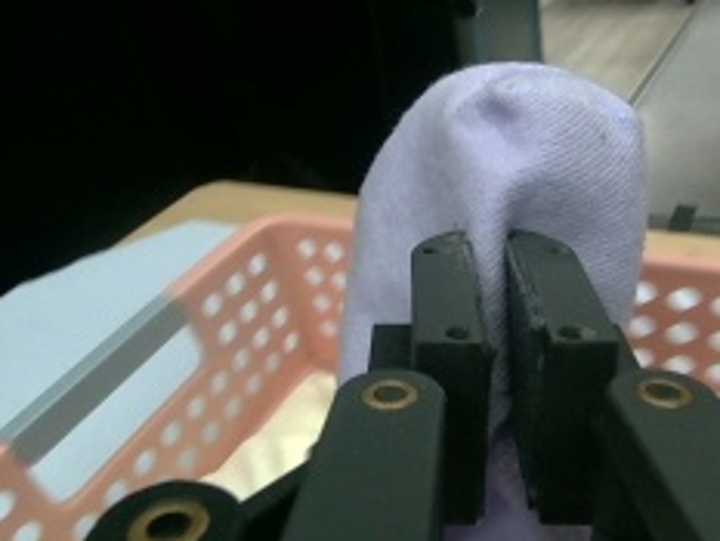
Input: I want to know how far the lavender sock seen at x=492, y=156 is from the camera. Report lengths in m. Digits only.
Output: 0.109
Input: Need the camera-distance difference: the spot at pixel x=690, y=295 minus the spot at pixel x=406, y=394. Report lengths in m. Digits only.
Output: 0.151
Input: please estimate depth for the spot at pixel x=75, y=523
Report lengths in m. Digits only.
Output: 0.248
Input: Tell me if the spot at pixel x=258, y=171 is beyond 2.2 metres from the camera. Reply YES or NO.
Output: NO.
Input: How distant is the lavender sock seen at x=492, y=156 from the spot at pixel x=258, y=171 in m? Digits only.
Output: 1.542
